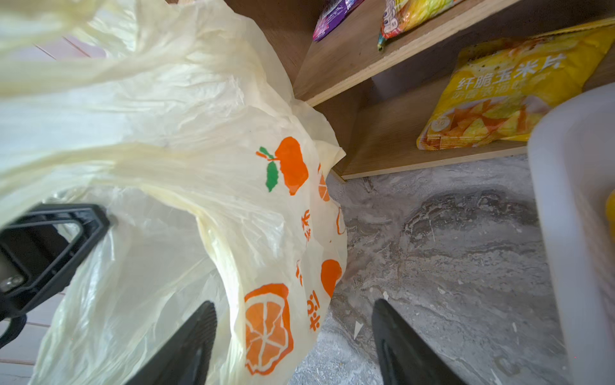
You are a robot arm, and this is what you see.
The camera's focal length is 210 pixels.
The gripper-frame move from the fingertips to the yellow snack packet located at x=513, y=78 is 23.7 cm to the right, 8.3 cm up and 18.8 cm forward.
